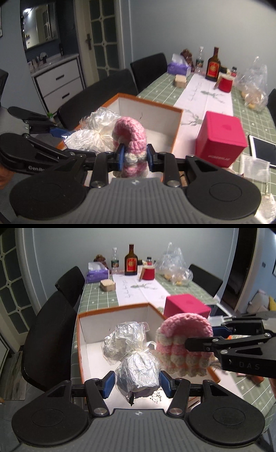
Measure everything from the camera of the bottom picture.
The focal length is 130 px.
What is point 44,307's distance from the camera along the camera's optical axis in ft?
1.165

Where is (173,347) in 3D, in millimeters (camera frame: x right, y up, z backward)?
(49, -6, -173)

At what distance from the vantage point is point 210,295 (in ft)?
2.501

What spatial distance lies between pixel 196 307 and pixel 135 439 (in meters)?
0.415

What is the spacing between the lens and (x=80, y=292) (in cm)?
71.1

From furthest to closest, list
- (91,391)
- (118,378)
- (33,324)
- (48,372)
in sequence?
(33,324) → (48,372) → (118,378) → (91,391)

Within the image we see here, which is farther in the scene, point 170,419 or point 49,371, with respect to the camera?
point 49,371

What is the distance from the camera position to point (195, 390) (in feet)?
0.282

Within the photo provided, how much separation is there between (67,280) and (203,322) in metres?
0.737

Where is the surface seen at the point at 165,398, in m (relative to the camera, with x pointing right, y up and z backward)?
(0.063, -0.132, -0.282)

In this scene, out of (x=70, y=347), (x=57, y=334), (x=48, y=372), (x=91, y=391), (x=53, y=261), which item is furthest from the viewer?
(x=53, y=261)

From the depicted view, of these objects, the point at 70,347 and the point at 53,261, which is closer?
the point at 70,347

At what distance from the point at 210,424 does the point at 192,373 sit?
0.140 m

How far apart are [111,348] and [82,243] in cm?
104.9

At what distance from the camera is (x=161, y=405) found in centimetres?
27.0

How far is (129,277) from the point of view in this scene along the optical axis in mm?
848

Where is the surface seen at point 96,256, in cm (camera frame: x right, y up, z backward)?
(-31.8, 67.2, -78.2)

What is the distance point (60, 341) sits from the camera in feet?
1.220

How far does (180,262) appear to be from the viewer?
2.851 ft

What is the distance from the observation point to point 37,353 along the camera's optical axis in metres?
0.252

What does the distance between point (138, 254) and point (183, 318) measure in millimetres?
1046

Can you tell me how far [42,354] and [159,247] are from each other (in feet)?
3.781

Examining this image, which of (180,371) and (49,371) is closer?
(180,371)
